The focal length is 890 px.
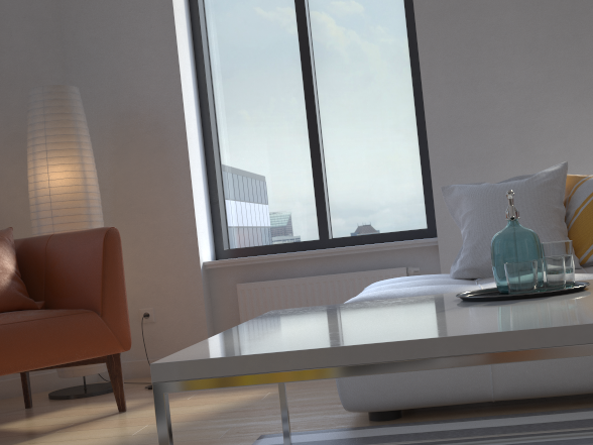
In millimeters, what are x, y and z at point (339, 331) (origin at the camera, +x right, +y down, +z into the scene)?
(84, 214, 1747)

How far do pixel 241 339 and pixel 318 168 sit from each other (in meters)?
3.43

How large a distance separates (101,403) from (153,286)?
3.07ft

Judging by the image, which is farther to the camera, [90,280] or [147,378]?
[147,378]

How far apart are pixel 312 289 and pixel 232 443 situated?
198cm

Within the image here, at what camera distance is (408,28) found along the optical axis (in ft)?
16.7

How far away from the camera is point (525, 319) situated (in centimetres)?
159

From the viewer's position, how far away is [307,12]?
17.2 ft

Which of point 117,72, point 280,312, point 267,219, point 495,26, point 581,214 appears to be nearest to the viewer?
point 280,312

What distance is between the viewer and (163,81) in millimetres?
4979

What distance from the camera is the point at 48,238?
411 cm

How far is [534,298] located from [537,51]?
2.91 meters

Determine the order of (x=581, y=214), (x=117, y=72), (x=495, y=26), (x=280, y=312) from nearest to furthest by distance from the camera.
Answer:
1. (x=280, y=312)
2. (x=581, y=214)
3. (x=495, y=26)
4. (x=117, y=72)

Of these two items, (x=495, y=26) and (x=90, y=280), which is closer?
(x=90, y=280)

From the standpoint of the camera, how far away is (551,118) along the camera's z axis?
4636 mm

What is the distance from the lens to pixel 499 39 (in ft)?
15.4

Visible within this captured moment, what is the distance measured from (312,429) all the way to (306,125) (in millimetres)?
2621

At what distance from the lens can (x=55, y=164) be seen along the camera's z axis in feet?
14.7

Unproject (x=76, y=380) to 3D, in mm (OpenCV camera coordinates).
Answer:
(-1199, 865, 4931)

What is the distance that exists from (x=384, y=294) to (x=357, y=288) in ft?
5.86

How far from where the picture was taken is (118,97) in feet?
16.5

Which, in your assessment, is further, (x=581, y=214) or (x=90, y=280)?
(x=90, y=280)

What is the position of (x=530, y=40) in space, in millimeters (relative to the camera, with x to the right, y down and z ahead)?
(1229, -951, 4657)
